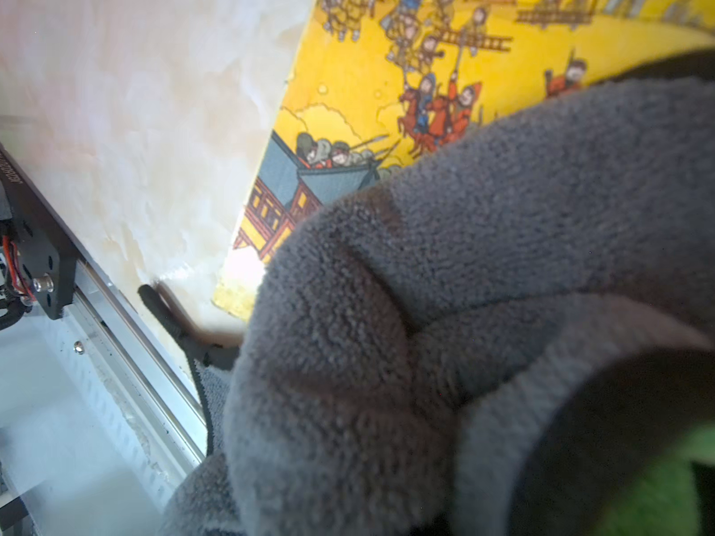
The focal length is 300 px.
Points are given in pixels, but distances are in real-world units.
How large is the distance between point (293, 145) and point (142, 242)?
0.118 metres

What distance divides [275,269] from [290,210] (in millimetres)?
47

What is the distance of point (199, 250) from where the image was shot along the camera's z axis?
14.6 cm

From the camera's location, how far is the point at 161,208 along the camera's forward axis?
154 mm

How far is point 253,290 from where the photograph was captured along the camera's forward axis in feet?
0.436

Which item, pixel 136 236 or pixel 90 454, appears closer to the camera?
pixel 136 236

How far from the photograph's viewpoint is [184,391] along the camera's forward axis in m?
0.179

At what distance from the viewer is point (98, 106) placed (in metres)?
0.162

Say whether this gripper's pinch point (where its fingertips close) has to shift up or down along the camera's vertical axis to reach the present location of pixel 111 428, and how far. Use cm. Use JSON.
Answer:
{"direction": "down", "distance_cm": 6.6}

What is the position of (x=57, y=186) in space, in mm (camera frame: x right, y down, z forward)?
(-203, -51, 204)

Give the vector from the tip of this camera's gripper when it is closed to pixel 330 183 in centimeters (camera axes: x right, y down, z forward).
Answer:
(-1.0, -7.6, 0.7)

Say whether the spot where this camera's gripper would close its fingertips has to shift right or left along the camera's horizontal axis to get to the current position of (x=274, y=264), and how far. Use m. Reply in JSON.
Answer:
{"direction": "left", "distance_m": 0.021}

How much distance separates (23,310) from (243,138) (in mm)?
296

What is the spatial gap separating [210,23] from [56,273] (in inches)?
7.87

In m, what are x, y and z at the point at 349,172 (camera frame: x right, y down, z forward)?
(-0.002, -0.029, 0.099)

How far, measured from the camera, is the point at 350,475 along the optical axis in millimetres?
49

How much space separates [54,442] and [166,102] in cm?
36.7

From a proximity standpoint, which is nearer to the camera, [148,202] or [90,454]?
[148,202]

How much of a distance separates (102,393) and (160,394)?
7.9cm

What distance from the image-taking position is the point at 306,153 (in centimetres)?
10.5

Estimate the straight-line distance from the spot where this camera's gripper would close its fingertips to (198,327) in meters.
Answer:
0.107

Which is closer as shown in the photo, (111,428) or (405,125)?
(405,125)

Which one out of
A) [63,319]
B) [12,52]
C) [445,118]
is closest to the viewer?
[445,118]

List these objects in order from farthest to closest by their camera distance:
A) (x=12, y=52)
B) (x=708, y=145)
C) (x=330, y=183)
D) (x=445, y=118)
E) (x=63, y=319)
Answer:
(x=63, y=319) > (x=12, y=52) > (x=330, y=183) > (x=445, y=118) > (x=708, y=145)

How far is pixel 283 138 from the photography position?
10.9cm

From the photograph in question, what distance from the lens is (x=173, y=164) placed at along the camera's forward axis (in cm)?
14.2

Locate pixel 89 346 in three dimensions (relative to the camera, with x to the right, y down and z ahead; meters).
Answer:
(-0.198, 0.054, 0.223)
